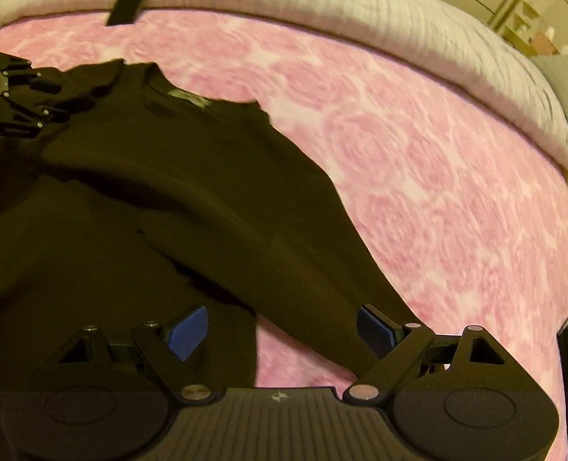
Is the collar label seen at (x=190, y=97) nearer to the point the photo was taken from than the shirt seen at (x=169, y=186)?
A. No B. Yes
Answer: A.
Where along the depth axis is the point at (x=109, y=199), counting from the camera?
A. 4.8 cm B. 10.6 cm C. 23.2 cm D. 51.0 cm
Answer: C.
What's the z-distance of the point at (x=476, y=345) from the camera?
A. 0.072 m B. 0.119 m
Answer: A.
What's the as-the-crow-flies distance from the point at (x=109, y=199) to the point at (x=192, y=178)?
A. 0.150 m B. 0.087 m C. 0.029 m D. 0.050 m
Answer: B.
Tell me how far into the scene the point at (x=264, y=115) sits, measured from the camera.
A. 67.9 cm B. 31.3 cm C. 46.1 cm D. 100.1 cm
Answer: B.
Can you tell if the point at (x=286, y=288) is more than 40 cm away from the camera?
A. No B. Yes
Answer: A.
